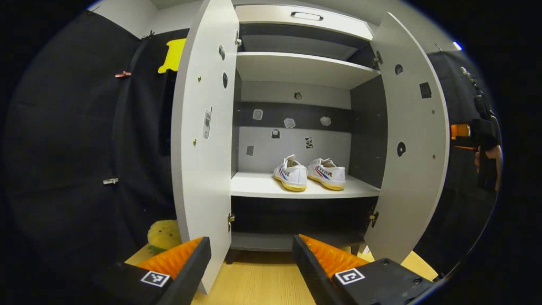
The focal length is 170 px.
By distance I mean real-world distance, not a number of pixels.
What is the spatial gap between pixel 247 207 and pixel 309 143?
40.4cm

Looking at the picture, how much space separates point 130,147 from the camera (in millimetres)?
693

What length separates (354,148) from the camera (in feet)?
2.17

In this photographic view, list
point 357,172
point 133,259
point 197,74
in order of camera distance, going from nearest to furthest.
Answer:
point 197,74
point 133,259
point 357,172

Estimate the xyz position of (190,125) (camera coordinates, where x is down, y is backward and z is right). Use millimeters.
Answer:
(-38, -183, -96)

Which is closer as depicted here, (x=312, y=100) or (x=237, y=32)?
(x=237, y=32)

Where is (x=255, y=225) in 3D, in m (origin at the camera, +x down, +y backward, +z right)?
(0.283, -0.521, -0.048)

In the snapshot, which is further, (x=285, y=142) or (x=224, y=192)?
(x=285, y=142)

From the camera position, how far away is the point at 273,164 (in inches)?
27.90

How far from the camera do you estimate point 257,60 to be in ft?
1.53

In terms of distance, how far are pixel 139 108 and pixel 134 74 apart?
11.71 inches

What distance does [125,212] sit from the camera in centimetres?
65.7

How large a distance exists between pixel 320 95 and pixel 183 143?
0.67 m

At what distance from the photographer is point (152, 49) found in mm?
681

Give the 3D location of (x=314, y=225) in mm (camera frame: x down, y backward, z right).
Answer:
(293, -536, 164)

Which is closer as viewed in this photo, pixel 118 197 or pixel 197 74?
pixel 197 74

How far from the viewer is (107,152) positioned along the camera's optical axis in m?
0.58

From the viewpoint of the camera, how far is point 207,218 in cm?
24.9

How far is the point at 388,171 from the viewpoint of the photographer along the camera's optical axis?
39.8 centimetres

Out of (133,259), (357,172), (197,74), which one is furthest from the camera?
(357,172)

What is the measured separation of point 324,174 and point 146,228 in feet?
3.45

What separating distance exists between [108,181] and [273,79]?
3.343ft

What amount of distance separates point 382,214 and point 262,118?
598 millimetres
